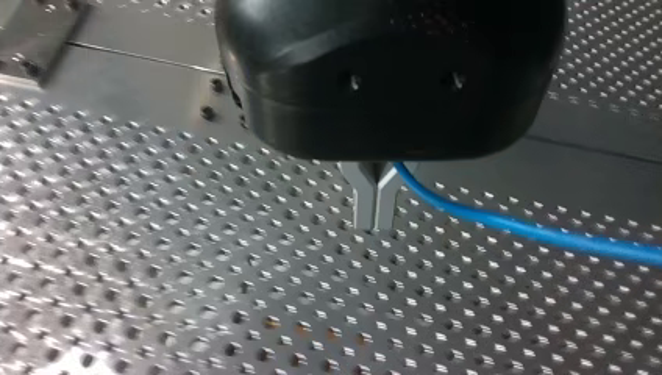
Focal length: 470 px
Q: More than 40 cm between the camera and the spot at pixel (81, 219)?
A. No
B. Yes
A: A. No
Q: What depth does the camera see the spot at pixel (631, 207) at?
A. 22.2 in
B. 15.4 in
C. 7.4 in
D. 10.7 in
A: B. 15.4 in
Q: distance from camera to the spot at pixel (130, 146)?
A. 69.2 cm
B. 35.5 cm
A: B. 35.5 cm
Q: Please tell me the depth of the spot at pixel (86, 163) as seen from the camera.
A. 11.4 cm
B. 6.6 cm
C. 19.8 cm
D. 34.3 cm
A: D. 34.3 cm
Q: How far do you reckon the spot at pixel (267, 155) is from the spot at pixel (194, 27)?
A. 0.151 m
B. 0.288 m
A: A. 0.151 m
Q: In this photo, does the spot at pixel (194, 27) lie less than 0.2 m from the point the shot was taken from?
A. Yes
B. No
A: B. No
